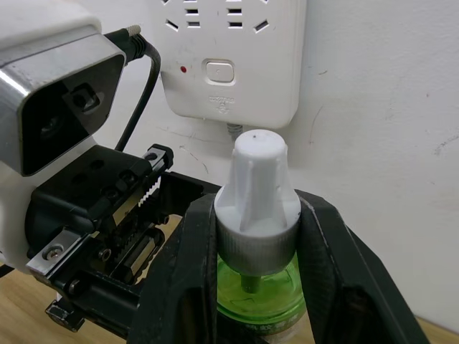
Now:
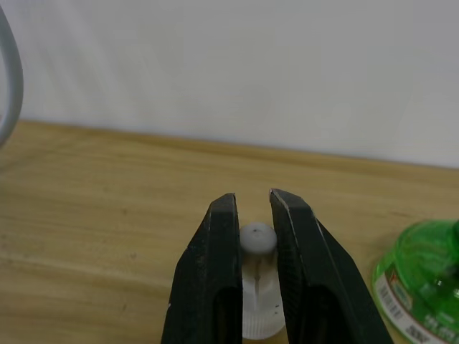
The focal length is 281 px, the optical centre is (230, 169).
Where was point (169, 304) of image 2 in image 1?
on the gripper
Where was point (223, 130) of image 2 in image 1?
hidden
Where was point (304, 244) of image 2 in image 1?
on the gripper
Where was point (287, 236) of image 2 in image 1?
on the gripper
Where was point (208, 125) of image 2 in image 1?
hidden
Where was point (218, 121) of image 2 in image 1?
hidden
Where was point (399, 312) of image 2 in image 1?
out of view
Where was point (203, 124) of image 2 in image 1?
hidden
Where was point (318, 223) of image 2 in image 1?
on the gripper
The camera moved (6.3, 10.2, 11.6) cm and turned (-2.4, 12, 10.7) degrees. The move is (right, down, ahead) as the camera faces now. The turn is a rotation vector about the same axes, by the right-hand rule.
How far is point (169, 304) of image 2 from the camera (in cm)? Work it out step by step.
Match in image 1: it moves with the camera, so can't triangulate
Depth by eye ≈ 6.0 cm
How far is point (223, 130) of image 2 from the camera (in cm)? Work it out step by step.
Match in image 1: hidden, so can't triangulate
Depth by eye ≈ 22.0 cm
